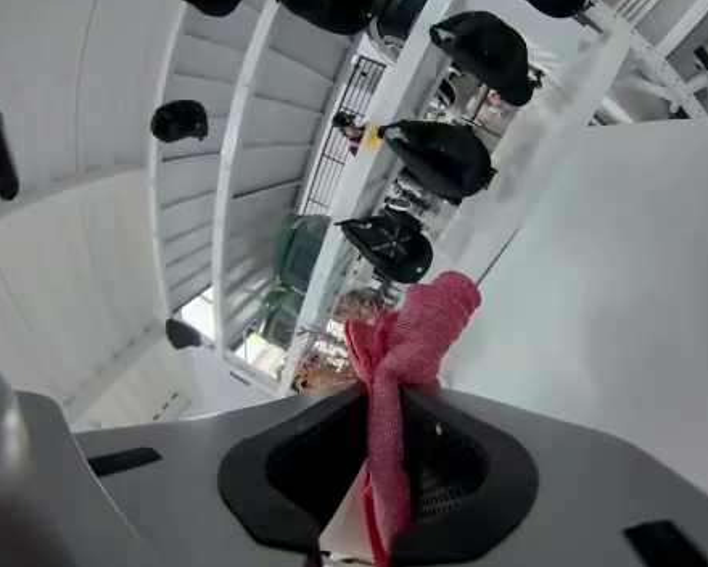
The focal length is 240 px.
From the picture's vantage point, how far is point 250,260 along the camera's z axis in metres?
1.18

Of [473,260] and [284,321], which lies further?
[284,321]

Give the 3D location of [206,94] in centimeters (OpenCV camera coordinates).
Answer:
(-66.1, -79.3, 80.9)

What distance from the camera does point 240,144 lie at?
665 mm

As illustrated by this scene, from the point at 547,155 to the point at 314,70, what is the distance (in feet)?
2.92

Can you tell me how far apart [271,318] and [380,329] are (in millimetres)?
1099

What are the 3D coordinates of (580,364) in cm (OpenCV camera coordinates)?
(19.8, 7.7, 15.9)

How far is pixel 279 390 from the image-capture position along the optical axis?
4.187 feet

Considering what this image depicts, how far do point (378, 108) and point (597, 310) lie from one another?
562mm

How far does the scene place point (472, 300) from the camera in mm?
109

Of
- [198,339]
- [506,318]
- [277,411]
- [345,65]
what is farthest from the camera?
[198,339]

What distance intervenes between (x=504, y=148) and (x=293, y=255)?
951 mm

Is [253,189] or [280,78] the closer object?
[280,78]

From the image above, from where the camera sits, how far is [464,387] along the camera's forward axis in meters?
0.34

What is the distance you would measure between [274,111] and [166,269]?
990mm

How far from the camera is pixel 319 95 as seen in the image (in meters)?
0.91

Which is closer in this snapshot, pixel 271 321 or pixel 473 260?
pixel 473 260

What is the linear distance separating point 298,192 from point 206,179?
494 millimetres

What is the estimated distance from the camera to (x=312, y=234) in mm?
886

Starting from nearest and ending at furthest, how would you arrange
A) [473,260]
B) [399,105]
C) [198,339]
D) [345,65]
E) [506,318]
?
[506,318]
[399,105]
[473,260]
[345,65]
[198,339]

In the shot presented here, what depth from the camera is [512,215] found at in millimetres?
509

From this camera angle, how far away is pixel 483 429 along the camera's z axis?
63mm

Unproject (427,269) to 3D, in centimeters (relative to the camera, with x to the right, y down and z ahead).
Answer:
(19.3, -3.5, 62.0)
